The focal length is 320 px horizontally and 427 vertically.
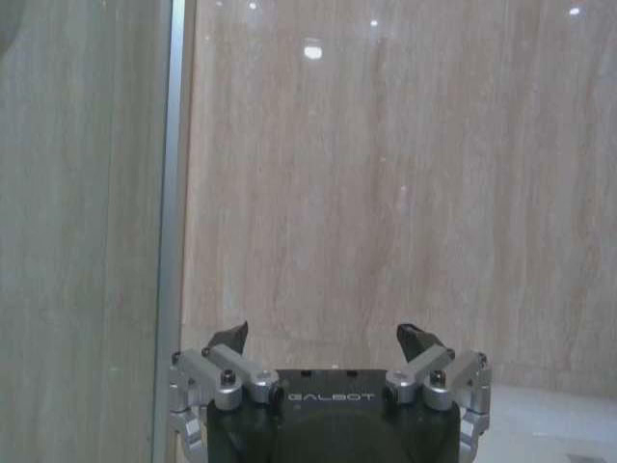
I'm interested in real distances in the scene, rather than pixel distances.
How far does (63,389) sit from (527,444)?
0.697 metres

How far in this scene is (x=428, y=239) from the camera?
0.569m

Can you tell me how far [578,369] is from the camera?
558 mm

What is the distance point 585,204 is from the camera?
22.31 inches

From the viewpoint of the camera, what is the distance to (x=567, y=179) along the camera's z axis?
22.37 inches

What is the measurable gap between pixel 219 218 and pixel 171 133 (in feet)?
0.432

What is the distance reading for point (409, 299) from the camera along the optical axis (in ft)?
1.855

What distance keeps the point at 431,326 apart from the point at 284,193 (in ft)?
1.051

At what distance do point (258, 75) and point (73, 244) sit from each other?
0.395 meters

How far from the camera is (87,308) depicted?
1.782 ft

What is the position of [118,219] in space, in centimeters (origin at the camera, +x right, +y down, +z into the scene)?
(-33.3, -2.1, 53.9)

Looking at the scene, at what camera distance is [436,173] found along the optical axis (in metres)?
0.570

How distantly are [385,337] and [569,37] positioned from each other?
0.532 metres

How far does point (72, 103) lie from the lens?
0.551 metres

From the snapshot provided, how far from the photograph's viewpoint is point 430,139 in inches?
22.44

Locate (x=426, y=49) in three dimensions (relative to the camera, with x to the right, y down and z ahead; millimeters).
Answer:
(210, -255, 569)

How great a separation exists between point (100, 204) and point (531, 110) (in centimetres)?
78.2

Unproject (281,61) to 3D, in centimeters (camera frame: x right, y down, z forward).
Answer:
(-5.5, -23.6, 56.5)
